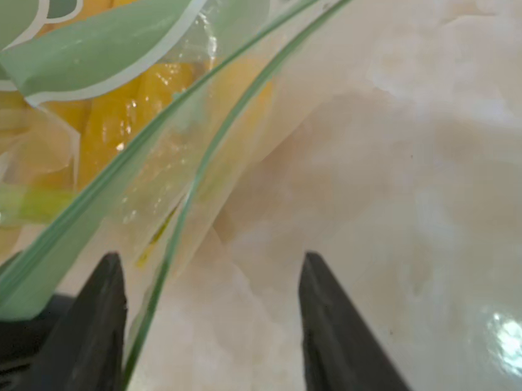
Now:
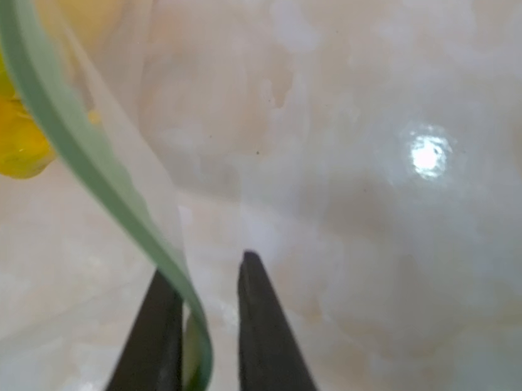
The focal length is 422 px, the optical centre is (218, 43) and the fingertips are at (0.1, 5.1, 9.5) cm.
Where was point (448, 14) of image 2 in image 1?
out of view
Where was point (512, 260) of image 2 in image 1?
out of view
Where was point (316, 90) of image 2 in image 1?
[454, 291]
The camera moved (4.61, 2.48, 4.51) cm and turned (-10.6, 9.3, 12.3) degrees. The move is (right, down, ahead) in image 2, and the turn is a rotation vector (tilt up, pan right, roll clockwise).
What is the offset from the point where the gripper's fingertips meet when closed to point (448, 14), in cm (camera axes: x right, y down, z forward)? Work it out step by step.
Same point in image 1: out of view, so can't triangulate
Depth by eye: about 15.0 cm
Right of the camera = (x - centre x) * depth / focal length = (448 - 218) * 15.0 / 422 = 8.2 cm
Down from the camera = (y - centre y) * depth / focal length = (14 - 43) * 15.0 / 422 = -1.0 cm
From the fingertips = (right, down, depth) - fingertips = (8.2, -1.0, 15.0) - (0.1, 5.1, 9.5) = (8.1, -6.1, 5.5) cm
Would closing now pinch that exact spot? no
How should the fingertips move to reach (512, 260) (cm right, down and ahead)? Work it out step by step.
Same point in image 1: out of view, so can't triangulate
Depth by eye: about 12.4 cm
Right of the camera: about 8.7 cm
Down from the camera: about 6.0 cm
From the fingertips = (right, down, depth) - fingertips = (8.7, 6.0, 12.4) - (0.1, 5.1, 9.5) = (8.6, 0.9, 2.9) cm
Would closing now pinch that exact spot? no
